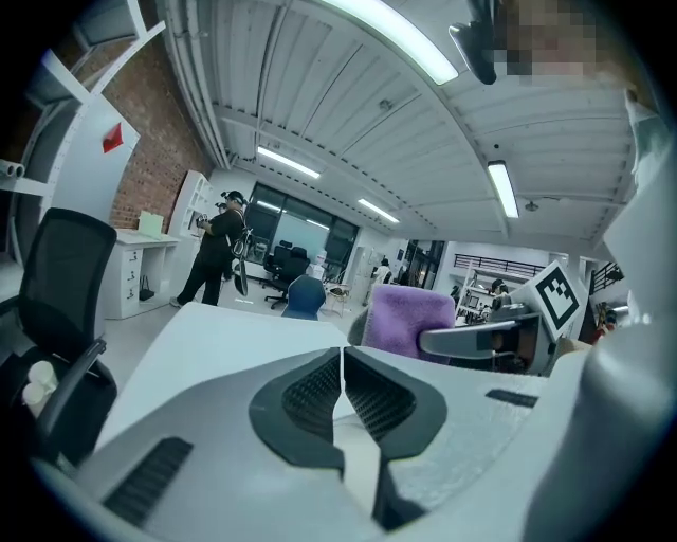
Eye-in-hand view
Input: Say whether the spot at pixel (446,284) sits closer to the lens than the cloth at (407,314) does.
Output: No
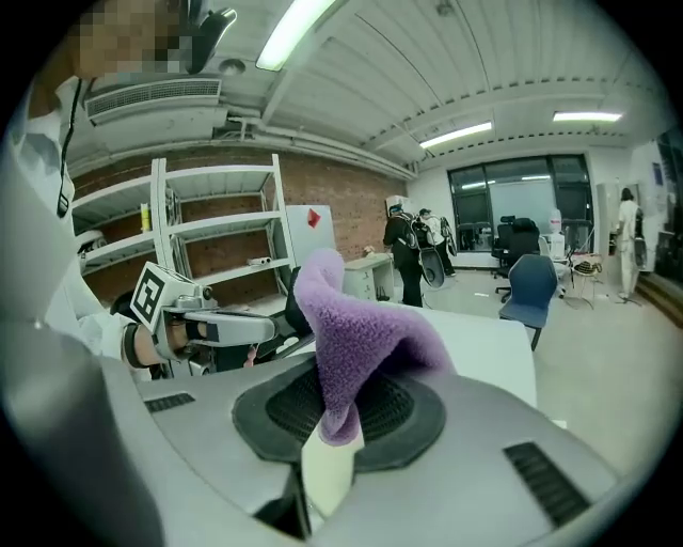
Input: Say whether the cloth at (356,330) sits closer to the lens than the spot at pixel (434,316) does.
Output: Yes
